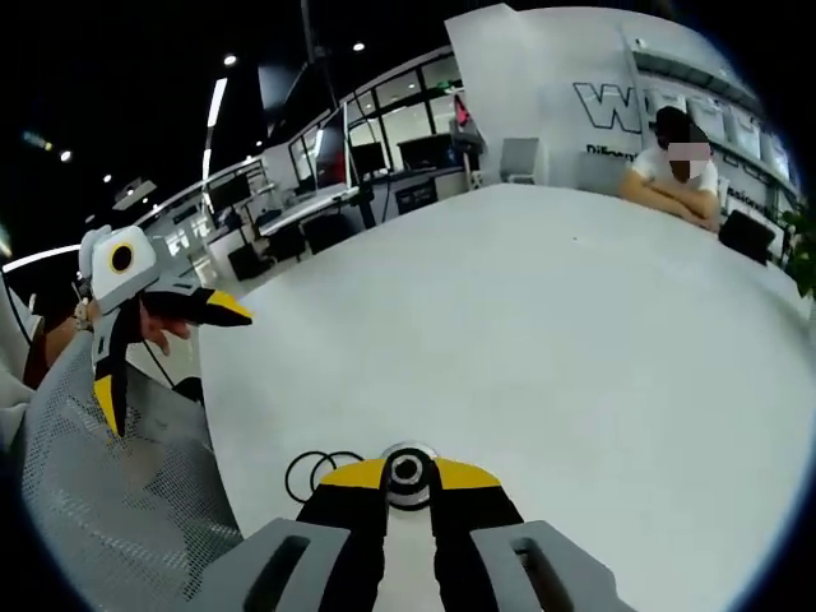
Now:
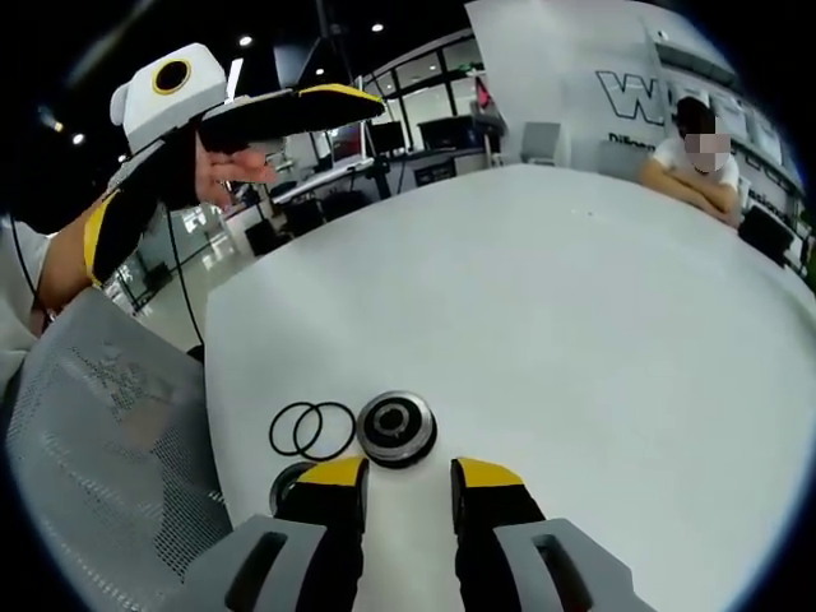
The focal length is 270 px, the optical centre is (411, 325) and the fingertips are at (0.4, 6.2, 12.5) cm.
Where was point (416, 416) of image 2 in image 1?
[428, 464]
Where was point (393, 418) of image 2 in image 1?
[407, 468]
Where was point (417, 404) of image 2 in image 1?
[427, 453]
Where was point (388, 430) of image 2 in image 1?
[404, 479]
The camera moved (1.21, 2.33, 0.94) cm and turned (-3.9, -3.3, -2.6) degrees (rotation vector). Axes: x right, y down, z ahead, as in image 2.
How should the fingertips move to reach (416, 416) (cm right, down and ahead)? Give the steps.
Match in image 1: (428, 464)
Lens distortion: too large to triangulate
Estimated depth ~ 13.6 cm
Right of the camera = (x - centre x) * depth / focal length = (416 - 411) * 13.6 / 270 = 0.3 cm
Down from the camera = (y - centre y) * depth / focal length = (416 - 325) * 13.6 / 270 = 4.6 cm
Offset = (right, down, depth) - fingertips = (0.3, 4.6, 13.6) - (0.4, 6.2, 12.5) = (-0.1, -1.6, 1.1) cm
Would closing now pinch that exact spot? maybe
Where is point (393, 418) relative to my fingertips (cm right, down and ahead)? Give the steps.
Match in image 1: (407, 468)
Lens distortion: too large to triangulate
Estimated depth ~ 13.7 cm
Right of the camera ~ -0.9 cm
Down from the camera ~ 4.9 cm
Offset = (right, down, depth) - fingertips = (-0.9, 4.9, 13.7) - (0.4, 6.2, 12.5) = (-1.3, -1.3, 1.2) cm
Would closing now pinch that exact spot? maybe
